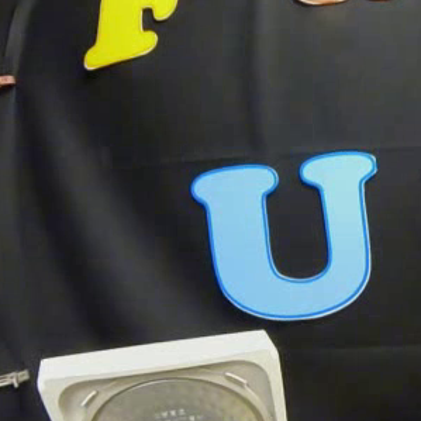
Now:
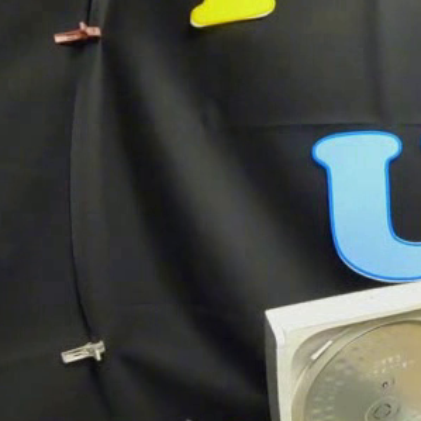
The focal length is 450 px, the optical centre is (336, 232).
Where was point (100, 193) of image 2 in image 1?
[17, 234]
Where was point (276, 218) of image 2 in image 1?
[164, 256]
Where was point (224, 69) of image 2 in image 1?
[115, 110]
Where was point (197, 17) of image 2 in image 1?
[89, 60]
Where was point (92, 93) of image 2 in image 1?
[7, 140]
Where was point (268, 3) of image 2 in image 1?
[151, 39]
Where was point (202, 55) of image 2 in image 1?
[95, 97]
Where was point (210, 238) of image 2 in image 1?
[107, 276]
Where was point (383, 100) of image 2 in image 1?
[260, 131]
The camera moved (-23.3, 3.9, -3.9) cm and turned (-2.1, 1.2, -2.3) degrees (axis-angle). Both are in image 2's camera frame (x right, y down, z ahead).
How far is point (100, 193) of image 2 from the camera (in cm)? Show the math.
Same point in image 1: (17, 234)
Lens distortion: too large to triangulate
Depth ≈ 83.8 cm
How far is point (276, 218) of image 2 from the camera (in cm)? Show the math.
Same point in image 1: (164, 256)
Lens distortion: too large to triangulate
Depth ≈ 84.9 cm
